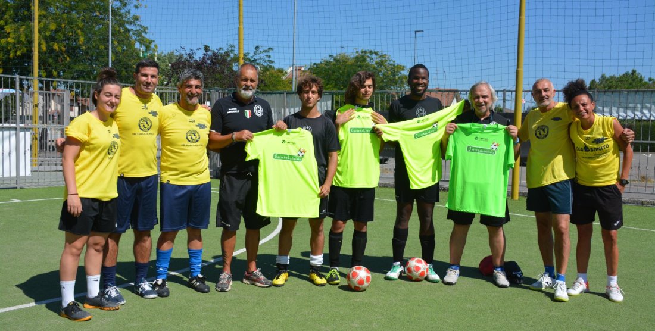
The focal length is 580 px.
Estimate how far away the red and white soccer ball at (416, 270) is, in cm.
619.5
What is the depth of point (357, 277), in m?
5.832
